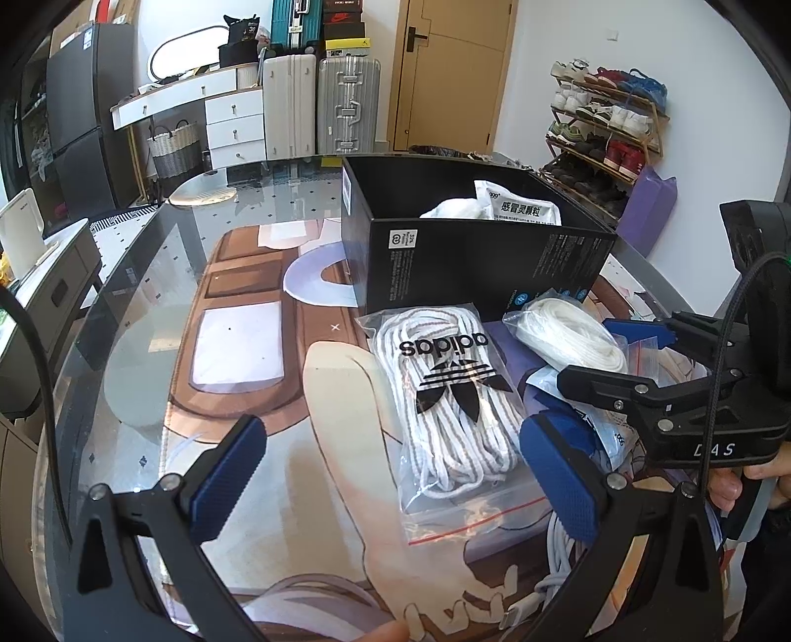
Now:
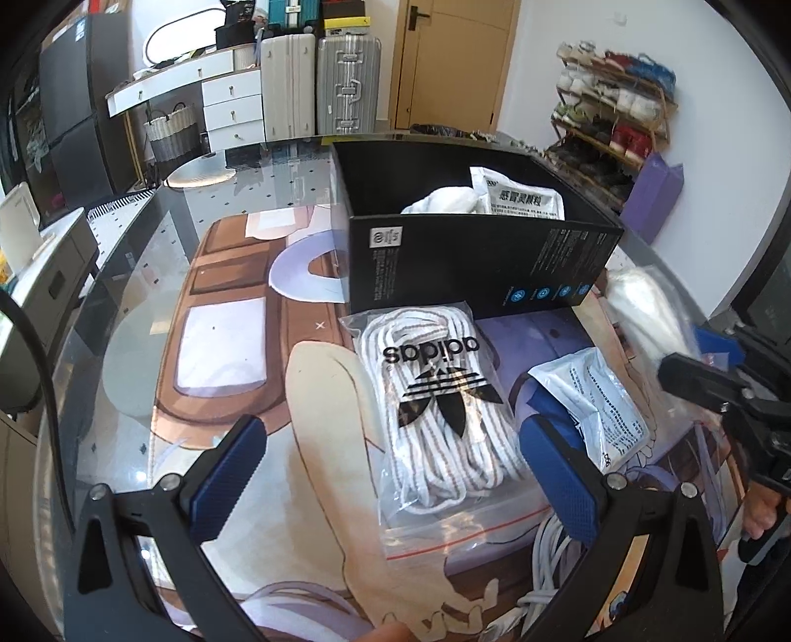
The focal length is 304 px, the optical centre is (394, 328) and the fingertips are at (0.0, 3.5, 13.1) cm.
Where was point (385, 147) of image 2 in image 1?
[396, 163]
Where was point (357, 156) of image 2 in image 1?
[369, 168]
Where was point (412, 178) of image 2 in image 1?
[420, 189]
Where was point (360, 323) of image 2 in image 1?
[375, 322]
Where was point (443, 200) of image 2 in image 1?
[450, 210]
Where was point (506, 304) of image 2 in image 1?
[510, 307]
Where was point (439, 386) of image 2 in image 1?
[453, 376]
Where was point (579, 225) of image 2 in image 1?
[575, 231]
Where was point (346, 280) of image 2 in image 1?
[362, 283]
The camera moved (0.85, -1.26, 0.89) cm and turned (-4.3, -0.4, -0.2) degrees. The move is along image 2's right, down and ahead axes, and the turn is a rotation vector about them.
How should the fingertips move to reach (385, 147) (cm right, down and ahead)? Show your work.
Same point in image 1: (396, 163)
Lens distortion: too large to triangulate
Depth by eye ~ 19.2 cm
Right of the camera ~ -0.6 cm
Down from the camera ~ -13.1 cm
From the fingertips = (right, down, depth) - fingertips = (-0.6, -13.1, 19.2) - (0.0, 3.5, 13.1) = (-0.6, -16.6, 6.1) cm
Between the fingers? no
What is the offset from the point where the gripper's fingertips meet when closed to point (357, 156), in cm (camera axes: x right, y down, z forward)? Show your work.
Same point in image 1: (369, 168)
Lens distortion: too large to triangulate
Depth by eye ~ 19.1 cm
Right of the camera ~ -2.6 cm
Down from the camera ~ -12.3 cm
From the fingertips = (right, down, depth) - fingertips = (-2.6, -12.3, 19.1) - (0.0, 3.5, 13.1) = (-2.6, -15.8, 6.0) cm
Between the fingers? no
